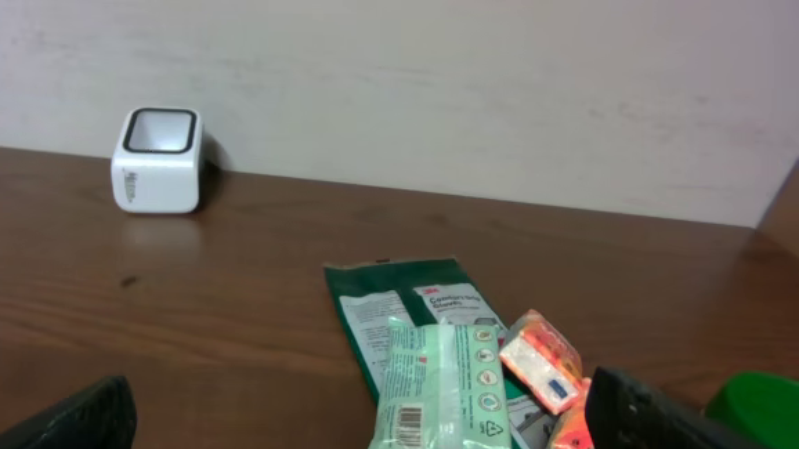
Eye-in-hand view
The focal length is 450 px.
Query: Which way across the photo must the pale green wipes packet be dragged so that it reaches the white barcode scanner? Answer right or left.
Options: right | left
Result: left
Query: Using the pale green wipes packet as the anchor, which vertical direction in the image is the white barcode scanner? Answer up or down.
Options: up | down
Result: up
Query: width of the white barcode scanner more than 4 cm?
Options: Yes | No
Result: Yes
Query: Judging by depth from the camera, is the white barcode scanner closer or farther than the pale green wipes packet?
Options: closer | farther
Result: farther
